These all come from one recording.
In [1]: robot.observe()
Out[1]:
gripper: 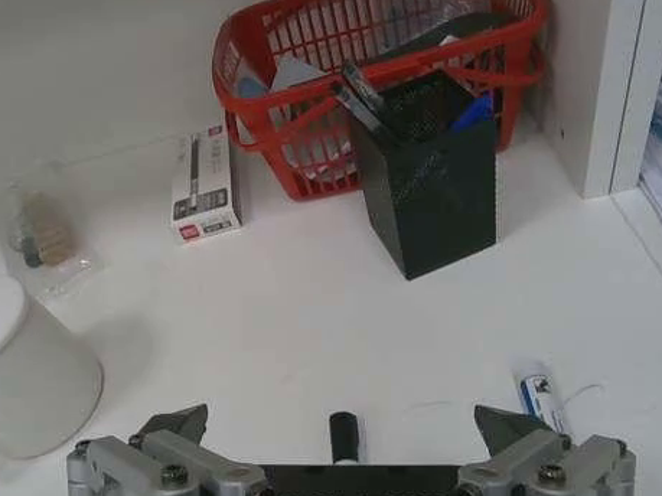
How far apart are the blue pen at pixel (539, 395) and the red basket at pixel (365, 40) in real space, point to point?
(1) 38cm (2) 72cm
1
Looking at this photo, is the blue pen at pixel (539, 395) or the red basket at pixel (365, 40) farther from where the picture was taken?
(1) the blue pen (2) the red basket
2
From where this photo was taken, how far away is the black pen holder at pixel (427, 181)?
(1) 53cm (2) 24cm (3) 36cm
3
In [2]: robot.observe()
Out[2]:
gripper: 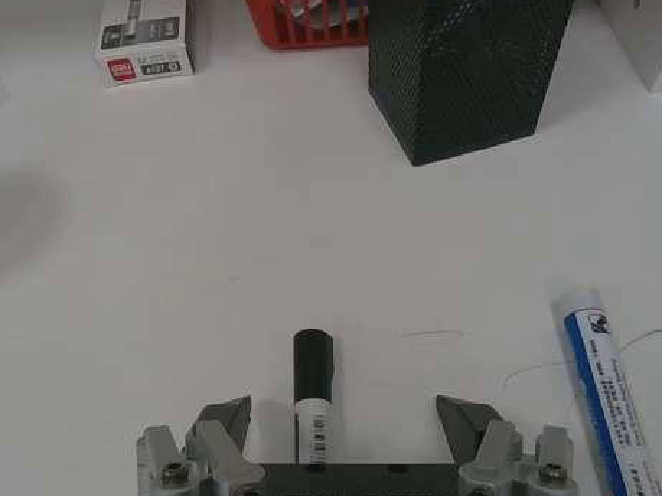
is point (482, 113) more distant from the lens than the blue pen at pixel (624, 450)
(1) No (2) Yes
2
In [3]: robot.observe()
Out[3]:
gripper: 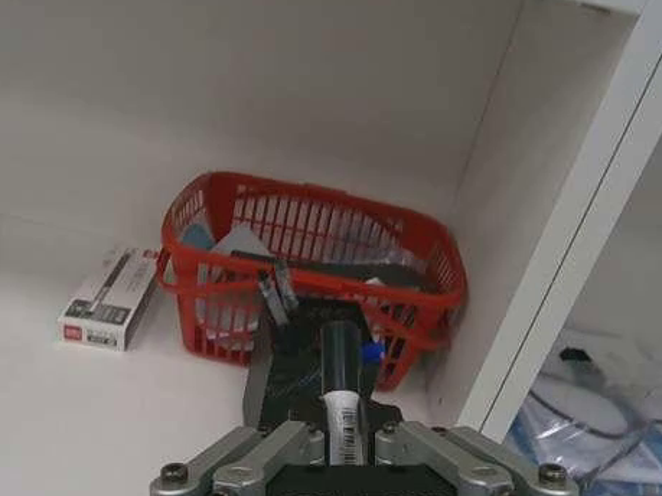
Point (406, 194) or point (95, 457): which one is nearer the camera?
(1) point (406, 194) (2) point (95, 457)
2
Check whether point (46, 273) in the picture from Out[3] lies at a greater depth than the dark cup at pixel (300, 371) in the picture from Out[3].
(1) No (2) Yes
2
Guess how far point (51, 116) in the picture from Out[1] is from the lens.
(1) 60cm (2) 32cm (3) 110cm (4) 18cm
1
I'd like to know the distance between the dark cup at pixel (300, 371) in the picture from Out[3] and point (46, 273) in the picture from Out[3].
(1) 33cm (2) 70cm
1
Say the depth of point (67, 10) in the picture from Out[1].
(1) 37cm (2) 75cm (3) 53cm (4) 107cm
3
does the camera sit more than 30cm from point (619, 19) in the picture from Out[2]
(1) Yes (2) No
1
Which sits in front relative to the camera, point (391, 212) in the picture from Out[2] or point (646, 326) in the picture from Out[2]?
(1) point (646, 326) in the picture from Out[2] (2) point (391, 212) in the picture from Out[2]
1
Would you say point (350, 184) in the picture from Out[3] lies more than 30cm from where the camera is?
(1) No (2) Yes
2
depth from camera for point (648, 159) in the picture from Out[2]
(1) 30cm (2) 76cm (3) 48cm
1
